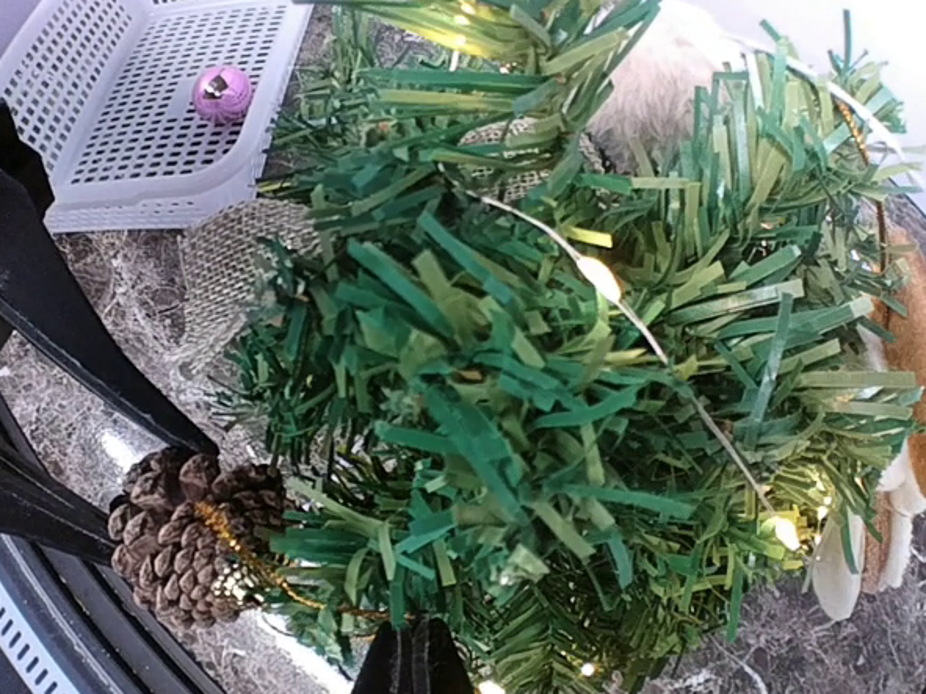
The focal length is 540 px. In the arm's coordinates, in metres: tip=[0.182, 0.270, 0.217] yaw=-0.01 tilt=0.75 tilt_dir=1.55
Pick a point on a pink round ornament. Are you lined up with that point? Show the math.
Pink round ornament: at (221, 94)
Going straight down, the gripper lands at: (411, 570)
Error right in the picture ≈ -0.138 m
Error up in the picture ≈ 0.323 m
Picture right, in the arm's axes = (cos(yaw), sin(yaw)) = (cos(-0.01), sin(-0.01)) = (1.000, -0.010)
Picture up, in the arm's axes = (-sin(yaw), cos(yaw)) = (0.010, 1.000)
Move = error right × picture right + error up × picture up = -0.138 × (1.000, -0.010) + 0.323 × (0.010, 1.000) = (-0.135, 0.324) m
Target = tip + move = (0.182, 0.270) + (-0.135, 0.324) = (0.047, 0.594) m
Length of the move = √((-0.135)² + 0.324²) = 0.351 m
Lined up (within 0.02 m)? 0.351 ≥ 0.02, so no
